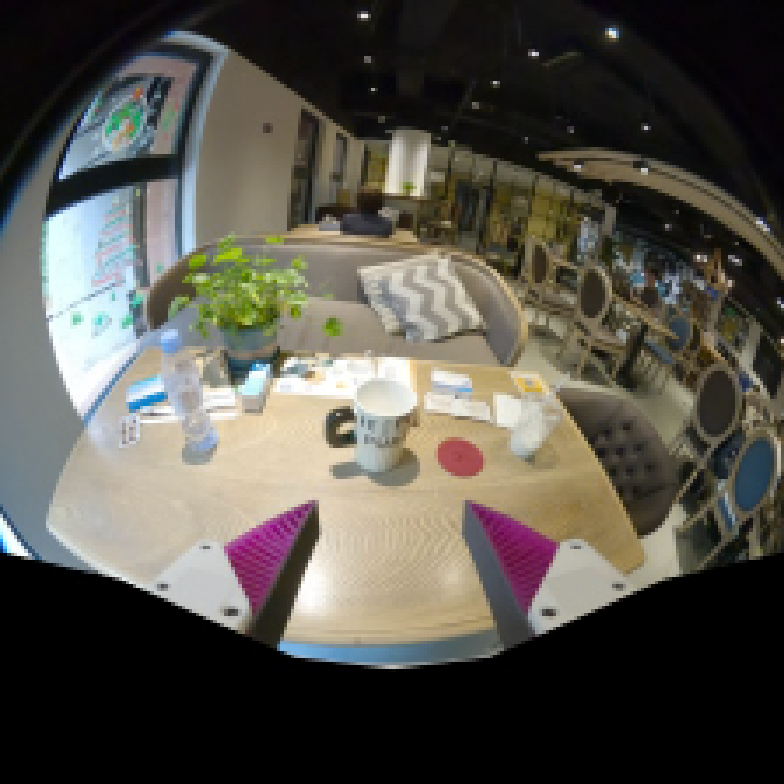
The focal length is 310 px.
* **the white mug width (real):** 121 millimeters
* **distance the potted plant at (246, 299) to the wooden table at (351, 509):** 426 millimeters
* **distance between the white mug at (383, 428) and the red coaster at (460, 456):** 194 millimeters
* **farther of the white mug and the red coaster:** The red coaster
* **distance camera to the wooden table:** 423 millimeters
